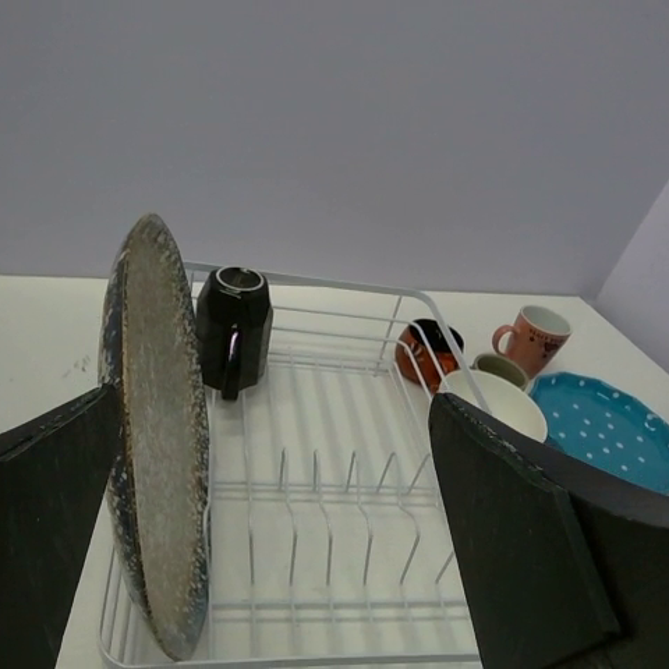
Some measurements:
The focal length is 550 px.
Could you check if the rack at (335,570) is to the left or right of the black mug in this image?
right
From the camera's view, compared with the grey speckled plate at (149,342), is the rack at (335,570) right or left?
right
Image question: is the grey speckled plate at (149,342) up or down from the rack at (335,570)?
up
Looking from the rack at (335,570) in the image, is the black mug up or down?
up
